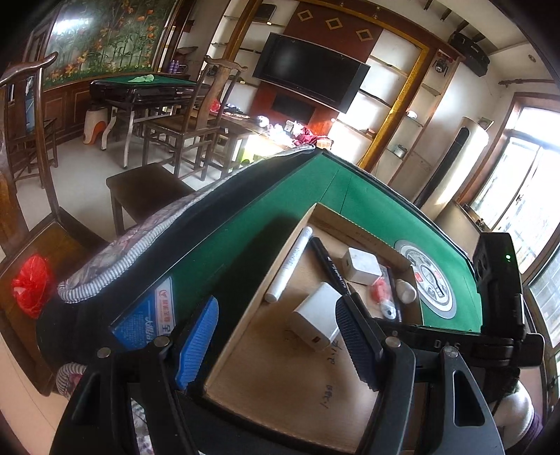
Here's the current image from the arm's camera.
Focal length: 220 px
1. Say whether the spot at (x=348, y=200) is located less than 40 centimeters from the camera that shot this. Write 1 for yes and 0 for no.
0
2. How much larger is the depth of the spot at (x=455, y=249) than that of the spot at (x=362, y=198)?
14 centimeters.
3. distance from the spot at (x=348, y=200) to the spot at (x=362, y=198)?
8 centimeters.
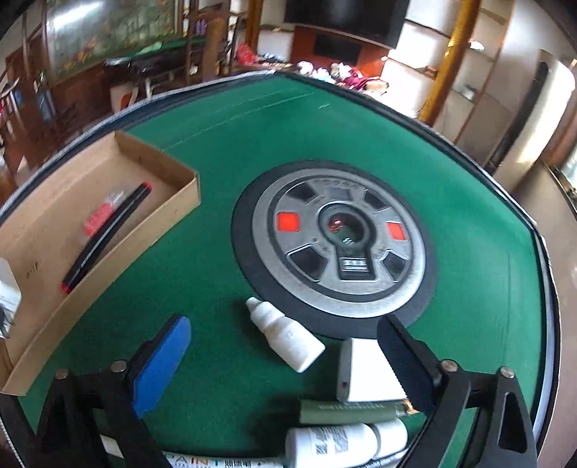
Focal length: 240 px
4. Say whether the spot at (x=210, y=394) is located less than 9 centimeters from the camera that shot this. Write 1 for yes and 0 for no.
0
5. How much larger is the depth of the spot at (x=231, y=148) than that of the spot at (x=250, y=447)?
20 centimeters.
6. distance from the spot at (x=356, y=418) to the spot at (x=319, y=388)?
4 centimeters.
